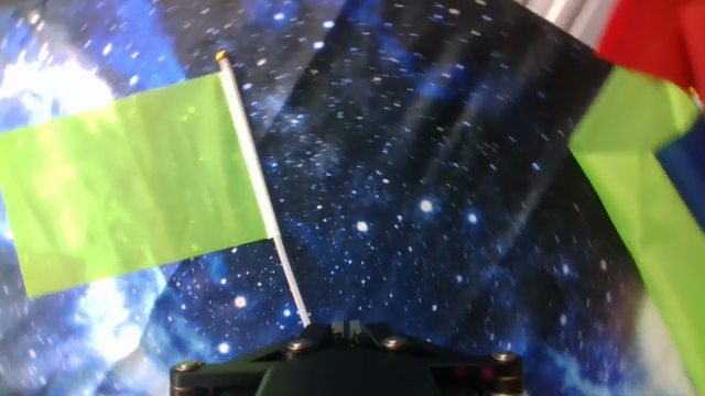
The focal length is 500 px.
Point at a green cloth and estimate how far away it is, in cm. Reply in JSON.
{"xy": [126, 185], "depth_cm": 39.9}
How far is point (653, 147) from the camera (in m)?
0.380
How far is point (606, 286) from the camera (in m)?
0.390
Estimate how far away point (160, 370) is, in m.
0.397
